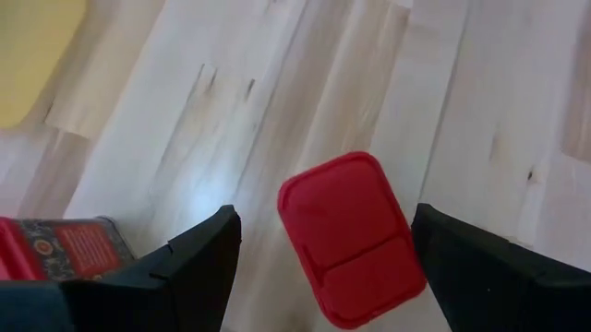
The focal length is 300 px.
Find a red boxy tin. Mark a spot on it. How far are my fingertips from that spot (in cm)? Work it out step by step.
Where the fingertips would meet: at (326, 221), depth: about 11.0 cm
Red boxy tin: at (342, 215), depth: about 12.4 cm
Forward = object depth - fingertip depth = 12.4 - 11.0 = 1.4 cm
Right of the fingertips: about 0.8 cm
Down from the fingertips: about 0.0 cm
Total distance = sqrt(forward^2 + right^2 + down^2) = sqrt(1.4^2 + 0.8^2 + 0.0^2) = 1.6 cm
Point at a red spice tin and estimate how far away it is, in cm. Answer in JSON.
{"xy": [58, 250], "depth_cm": 13.2}
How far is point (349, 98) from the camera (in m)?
0.221
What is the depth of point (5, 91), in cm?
19.2
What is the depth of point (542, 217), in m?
0.219
